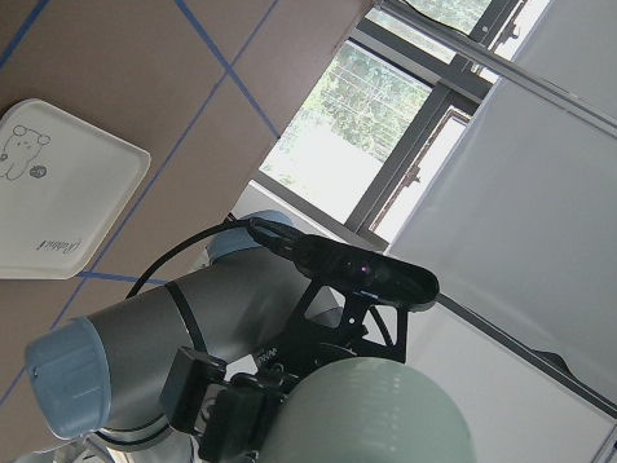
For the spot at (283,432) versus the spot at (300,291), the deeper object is the spot at (300,291).
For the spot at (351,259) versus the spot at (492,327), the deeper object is the spot at (492,327).
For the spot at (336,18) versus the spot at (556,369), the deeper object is the spot at (556,369).
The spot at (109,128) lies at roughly 78.2 cm from the camera.
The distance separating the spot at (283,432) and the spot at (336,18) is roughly 115.1 cm.
